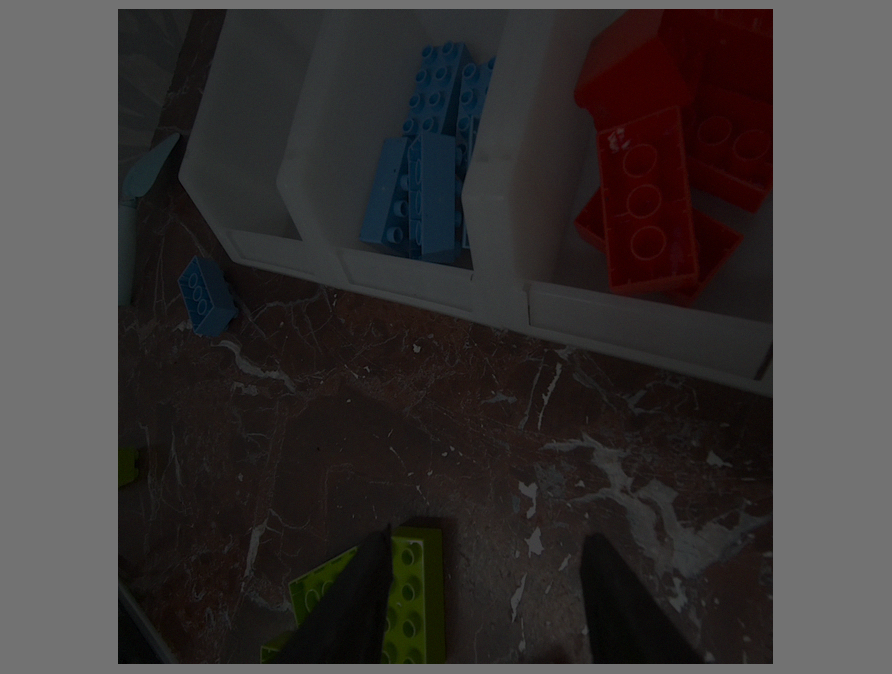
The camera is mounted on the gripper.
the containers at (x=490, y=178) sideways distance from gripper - 0.5 cm to the right
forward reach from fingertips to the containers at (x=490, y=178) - 9.0 cm
